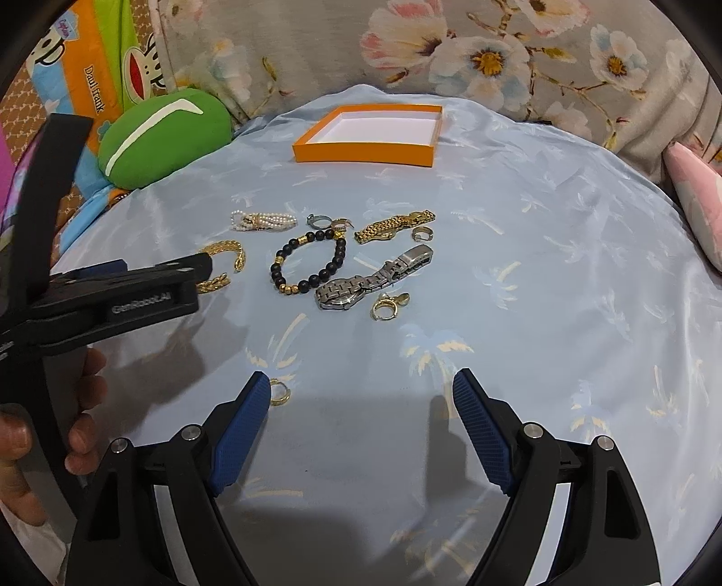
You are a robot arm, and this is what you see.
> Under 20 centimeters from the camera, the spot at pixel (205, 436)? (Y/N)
Y
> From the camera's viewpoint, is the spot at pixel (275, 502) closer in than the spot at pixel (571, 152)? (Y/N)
Y
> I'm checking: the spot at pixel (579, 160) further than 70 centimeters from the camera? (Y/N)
N
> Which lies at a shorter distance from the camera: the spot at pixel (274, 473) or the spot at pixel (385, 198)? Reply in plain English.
Going with the spot at pixel (274, 473).
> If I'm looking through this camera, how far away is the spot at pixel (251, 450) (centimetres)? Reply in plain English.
Close to 11.5 centimeters.
